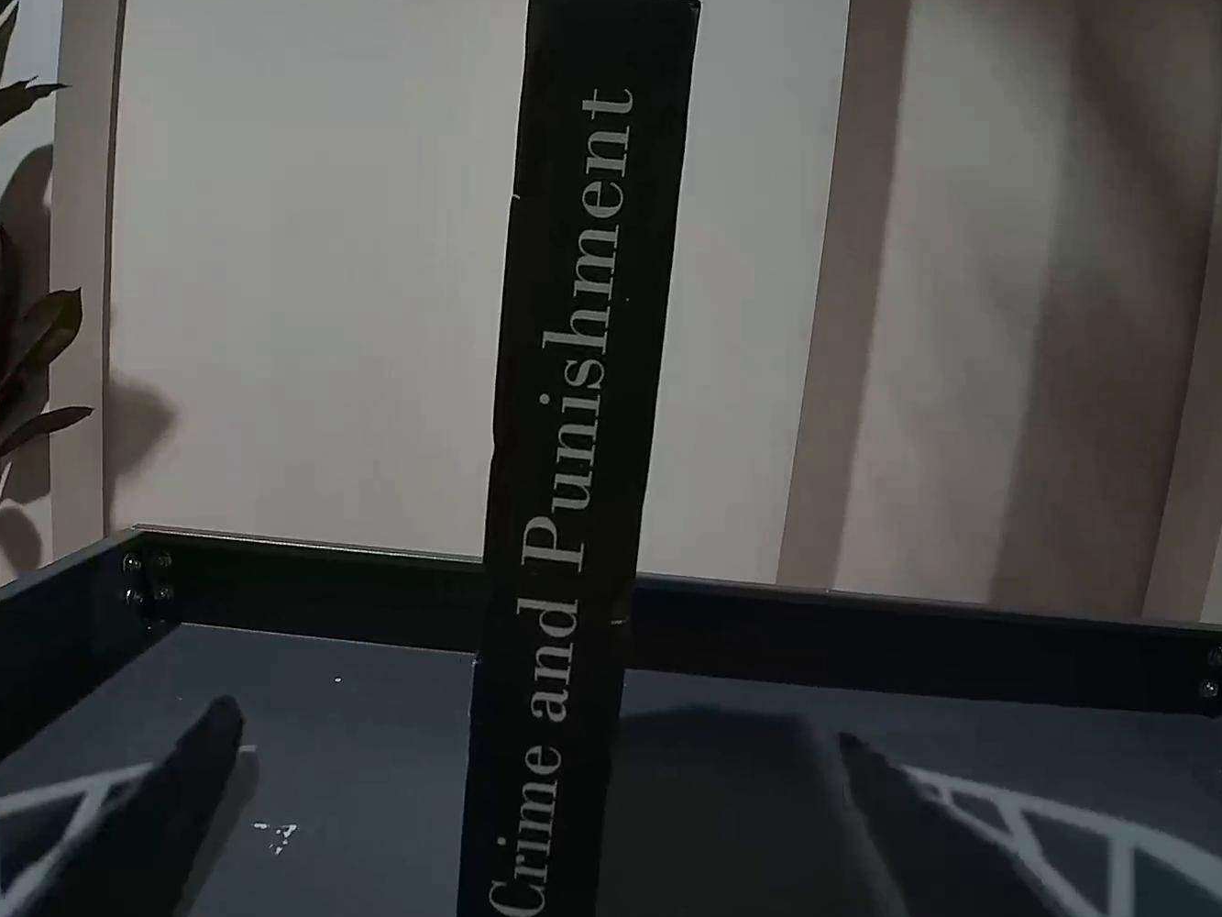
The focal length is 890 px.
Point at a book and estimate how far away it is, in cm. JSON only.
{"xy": [608, 59], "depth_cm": 20.0}
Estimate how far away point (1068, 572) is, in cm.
168.1
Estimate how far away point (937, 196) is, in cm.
156.3
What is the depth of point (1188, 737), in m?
0.461
